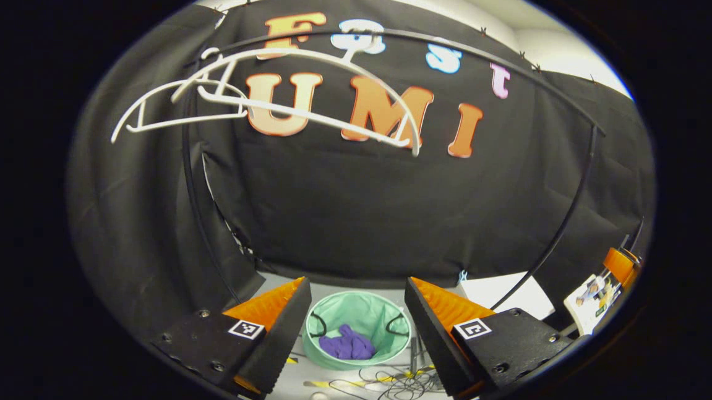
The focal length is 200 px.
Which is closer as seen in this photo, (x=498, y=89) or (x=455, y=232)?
(x=498, y=89)

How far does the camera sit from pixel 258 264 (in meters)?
1.14

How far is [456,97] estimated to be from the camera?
0.66 metres

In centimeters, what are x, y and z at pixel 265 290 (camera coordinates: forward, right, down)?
(104.9, -58.4, 65.9)

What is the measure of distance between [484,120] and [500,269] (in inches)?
49.49

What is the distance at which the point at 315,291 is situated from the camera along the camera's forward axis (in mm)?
1125

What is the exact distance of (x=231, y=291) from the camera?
33.57 inches

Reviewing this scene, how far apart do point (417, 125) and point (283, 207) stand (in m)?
0.76

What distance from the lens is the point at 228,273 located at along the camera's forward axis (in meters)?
0.87

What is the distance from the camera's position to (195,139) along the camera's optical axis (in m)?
0.63

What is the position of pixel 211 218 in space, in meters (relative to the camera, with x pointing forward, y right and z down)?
(0.792, -0.719, 0.109)

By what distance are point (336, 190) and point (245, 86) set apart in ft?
2.19

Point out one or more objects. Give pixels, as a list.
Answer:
- mint-green fabric laundry hamper (360,313)
- purple crumpled garment (346,345)
- white plastic hangers (261,103)

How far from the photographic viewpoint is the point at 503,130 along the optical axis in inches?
27.91

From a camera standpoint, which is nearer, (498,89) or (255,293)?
(498,89)

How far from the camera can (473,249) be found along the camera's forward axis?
1.06 meters

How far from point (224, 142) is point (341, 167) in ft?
1.88

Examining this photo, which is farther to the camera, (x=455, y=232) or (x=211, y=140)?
(x=455, y=232)
